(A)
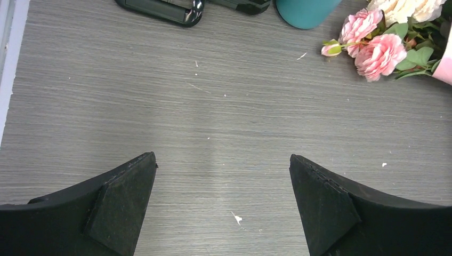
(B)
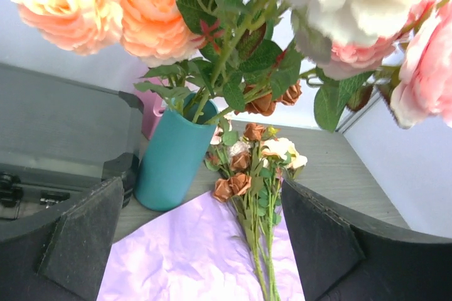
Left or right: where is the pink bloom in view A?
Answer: Right
